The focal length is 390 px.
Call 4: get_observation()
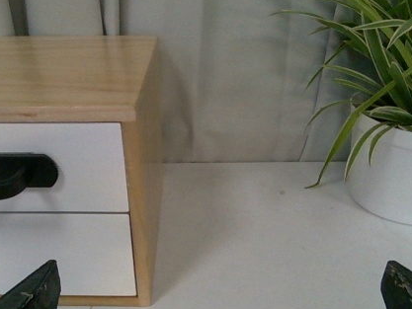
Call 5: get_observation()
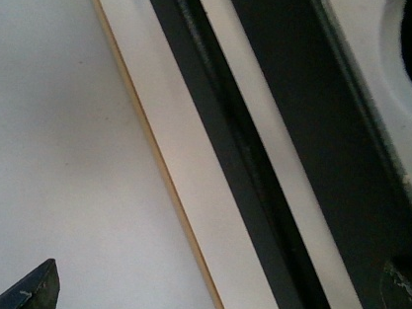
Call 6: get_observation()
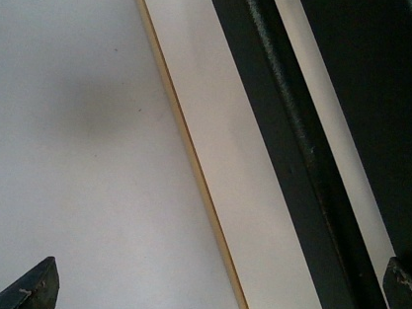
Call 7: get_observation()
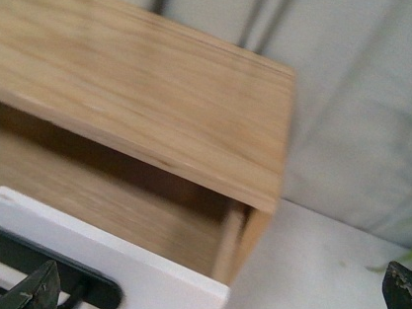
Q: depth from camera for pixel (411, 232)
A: Approx. 59.6 cm
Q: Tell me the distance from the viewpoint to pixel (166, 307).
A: Approx. 21.9 cm
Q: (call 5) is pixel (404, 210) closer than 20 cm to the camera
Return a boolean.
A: True
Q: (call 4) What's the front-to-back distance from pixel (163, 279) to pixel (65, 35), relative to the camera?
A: Approx. 10.5 cm
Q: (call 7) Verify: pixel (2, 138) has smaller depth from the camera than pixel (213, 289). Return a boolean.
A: False
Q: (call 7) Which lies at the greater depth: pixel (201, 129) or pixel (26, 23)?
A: Pixel (26, 23)
